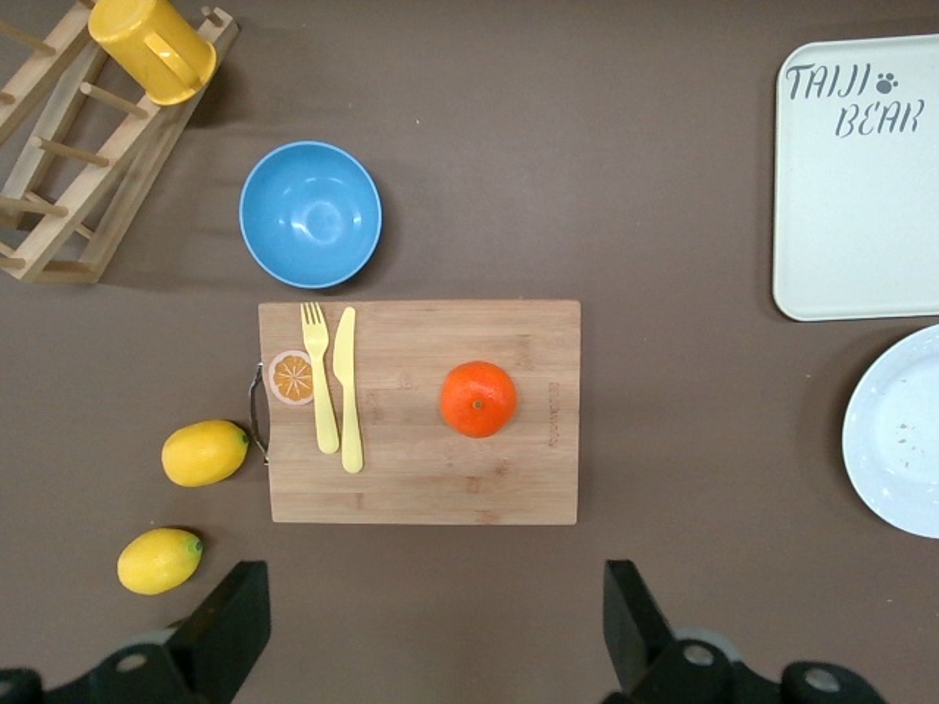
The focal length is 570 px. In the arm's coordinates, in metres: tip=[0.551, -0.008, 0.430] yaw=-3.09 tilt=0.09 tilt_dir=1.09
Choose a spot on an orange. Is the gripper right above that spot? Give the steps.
Orange: at (477, 395)
Where the gripper would land: (483, 350)
Gap right in the image ≈ -0.004 m
Gap up in the image ≈ -0.033 m
Image right, in the arm's axes = (cos(yaw), sin(yaw)) = (cos(-3.09), sin(-3.09)) = (-0.999, -0.052)
Image up, in the arm's axes = (-sin(yaw), cos(yaw)) = (0.052, -0.999)
Move = gap right × image right + gap up × image up = -0.004 × (-0.999, -0.052) + (-0.033) × (0.052, -0.999) = (0.002, 0.033) m
New position = tip + move = (0.551, -0.008) + (0.002, 0.033) = (0.553, 0.025) m
Distance to move = √(0.002² + 0.033²) = 0.033 m
Lined up (within 0.02 m)? 0.033 ≥ 0.02, so no
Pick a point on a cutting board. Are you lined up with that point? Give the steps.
Cutting board: at (426, 475)
Where the gripper would land: (483, 350)
Gap right in the image ≈ -0.062 m
Gap up in the image ≈ -0.132 m
Image right, in the arm's axes = (cos(yaw), sin(yaw)) = (cos(-3.09), sin(-3.09)) = (-0.999, -0.052)
Image up, in the arm's axes = (-sin(yaw), cos(yaw)) = (0.052, -0.999)
Move = gap right × image right + gap up × image up = -0.062 × (-0.999, -0.052) + (-0.132) × (0.052, -0.999) = (0.055, 0.135) m
New position = tip + move = (0.551, -0.008) + (0.055, 0.135) = (0.606, 0.127) m
Distance to move = √(0.055² + 0.135²) = 0.146 m
Lined up (within 0.02 m)? 0.146 ≥ 0.02, so no
